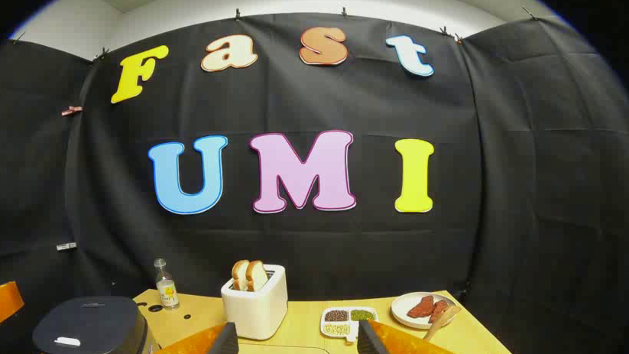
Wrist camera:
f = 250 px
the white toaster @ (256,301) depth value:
0.466 m
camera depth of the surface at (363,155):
0.875 m
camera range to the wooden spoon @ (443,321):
0.302 m
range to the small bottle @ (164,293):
0.567 m
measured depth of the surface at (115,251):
0.716 m
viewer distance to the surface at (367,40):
0.956 m
